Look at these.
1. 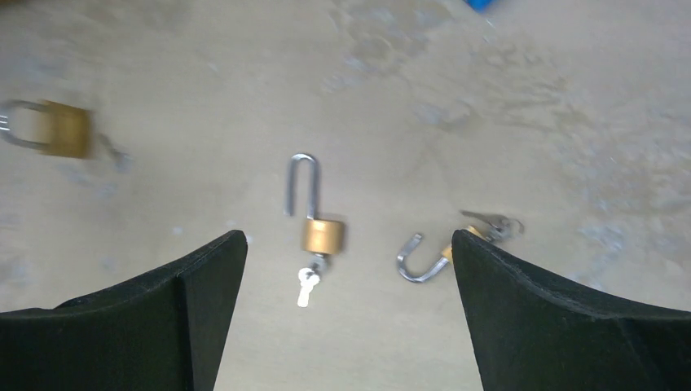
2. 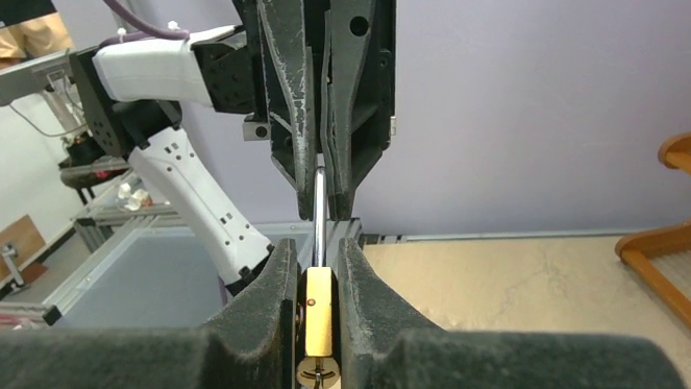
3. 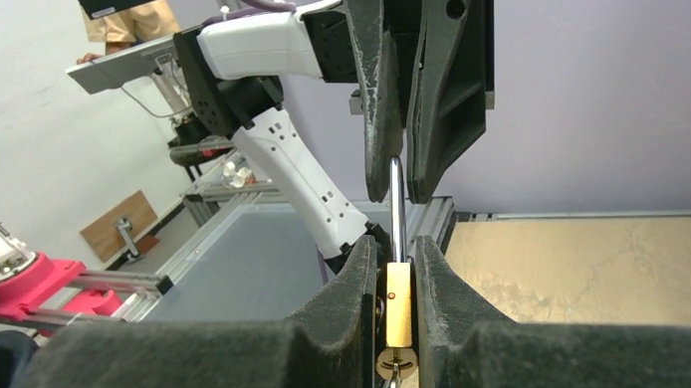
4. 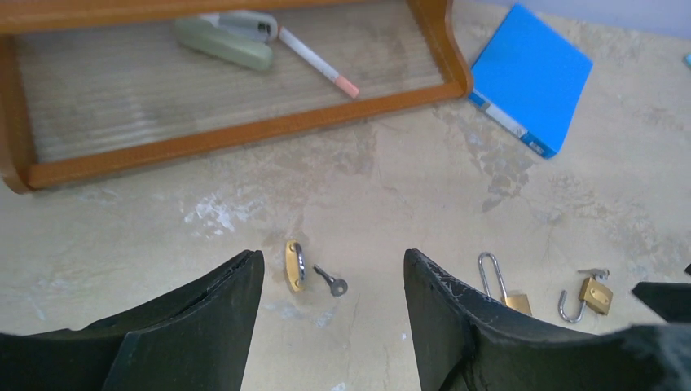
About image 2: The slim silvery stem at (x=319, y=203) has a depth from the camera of 15.5 centimeters.
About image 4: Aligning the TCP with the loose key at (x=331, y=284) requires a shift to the left.
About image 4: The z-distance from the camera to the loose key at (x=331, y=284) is 36.5 centimeters.
